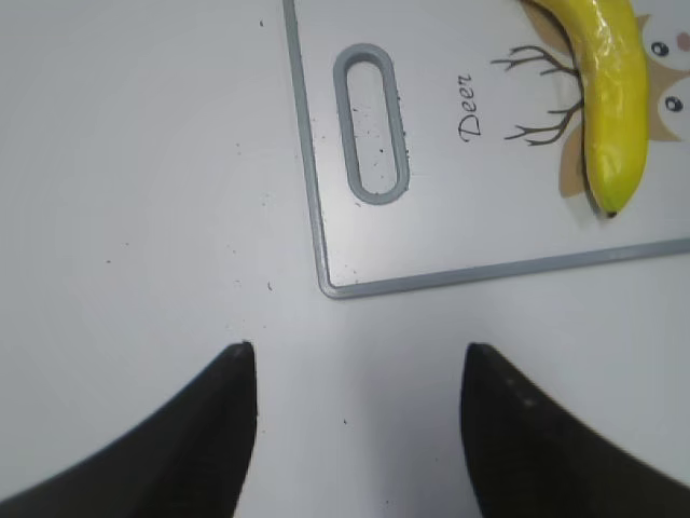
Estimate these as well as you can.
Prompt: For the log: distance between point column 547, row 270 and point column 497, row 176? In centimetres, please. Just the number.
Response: 7

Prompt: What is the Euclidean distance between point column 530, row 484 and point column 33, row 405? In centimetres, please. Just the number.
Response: 37

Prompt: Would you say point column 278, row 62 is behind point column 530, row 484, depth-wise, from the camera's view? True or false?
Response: True

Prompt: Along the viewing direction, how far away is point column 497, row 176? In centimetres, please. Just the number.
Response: 35

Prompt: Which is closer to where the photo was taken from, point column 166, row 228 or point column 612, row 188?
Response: point column 612, row 188

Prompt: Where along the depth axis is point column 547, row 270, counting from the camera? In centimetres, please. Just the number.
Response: 34

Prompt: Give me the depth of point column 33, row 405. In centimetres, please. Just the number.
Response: 35

